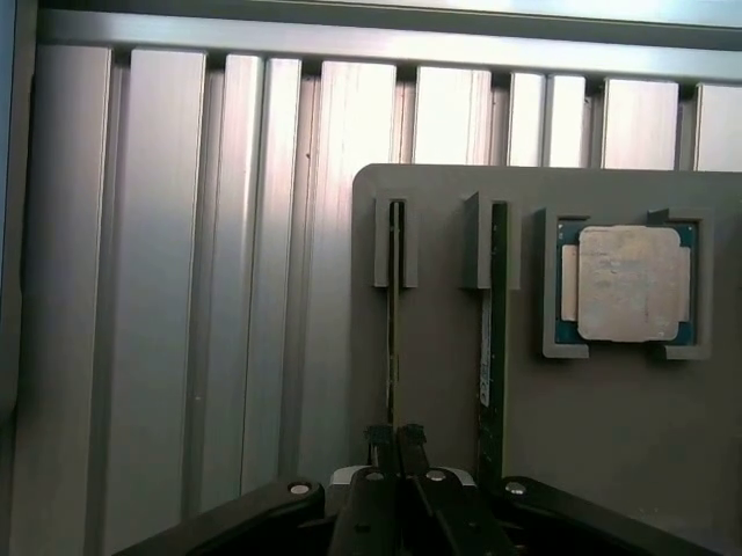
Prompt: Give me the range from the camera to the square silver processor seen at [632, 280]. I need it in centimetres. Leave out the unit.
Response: 16.9

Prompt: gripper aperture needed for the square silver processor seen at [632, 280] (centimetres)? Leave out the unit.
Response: 4.2

